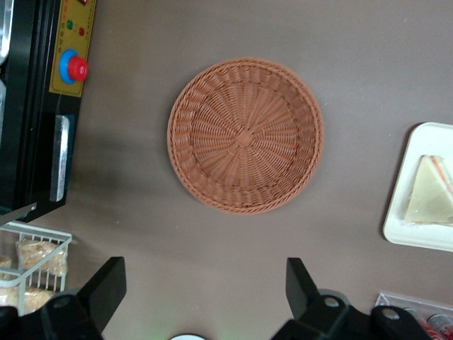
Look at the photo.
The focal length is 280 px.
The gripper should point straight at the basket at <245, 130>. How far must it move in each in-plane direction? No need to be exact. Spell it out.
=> right: fifty millimetres / up: seventy-three millimetres
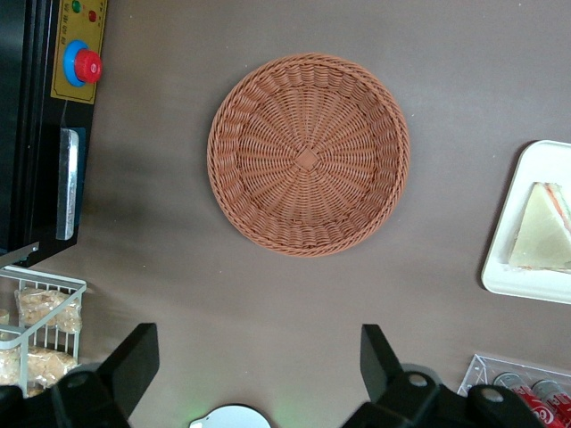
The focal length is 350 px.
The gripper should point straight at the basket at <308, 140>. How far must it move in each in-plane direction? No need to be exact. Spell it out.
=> right: forty-six millimetres / up: one hundred nine millimetres
